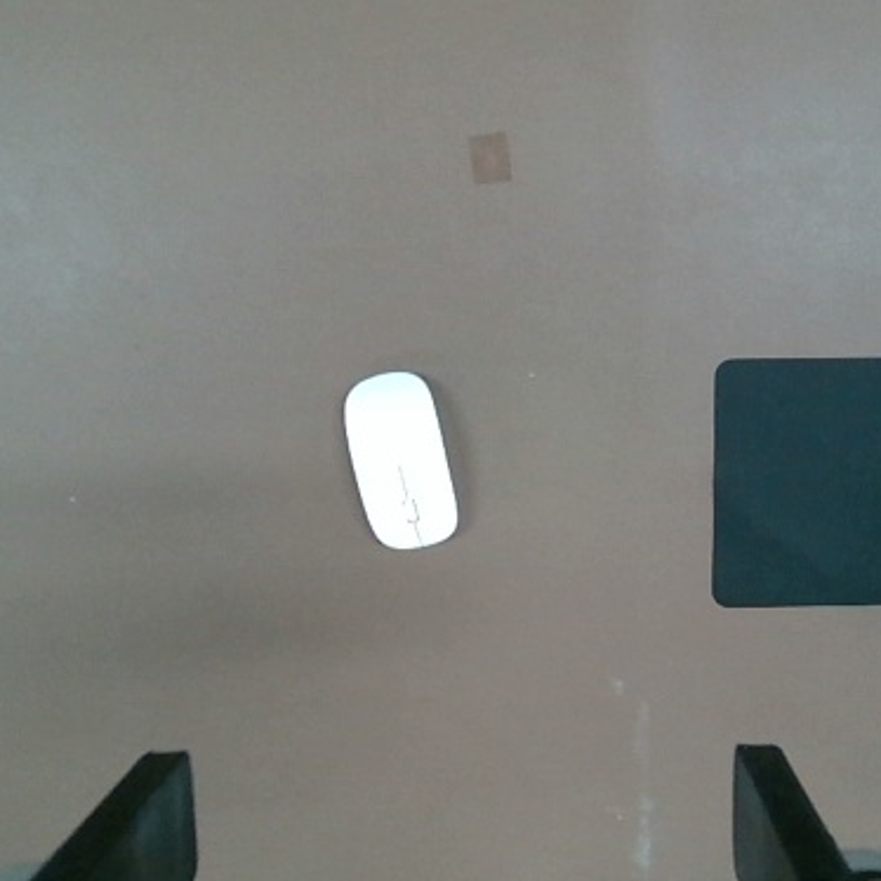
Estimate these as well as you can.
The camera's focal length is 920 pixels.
(1) Determine whether the mouse located at [403, 462] is narrower than 10 centimeters.
Solution: yes
(2) how long is the mouse located at [403, 462] actually, not in the image
Measure in centimetres.
Solution: approximately 11.3 centimeters
(3) What depth does the camera see the mouse located at [403, 462] at, in centimetres?
Solution: approximately 57.3 centimeters
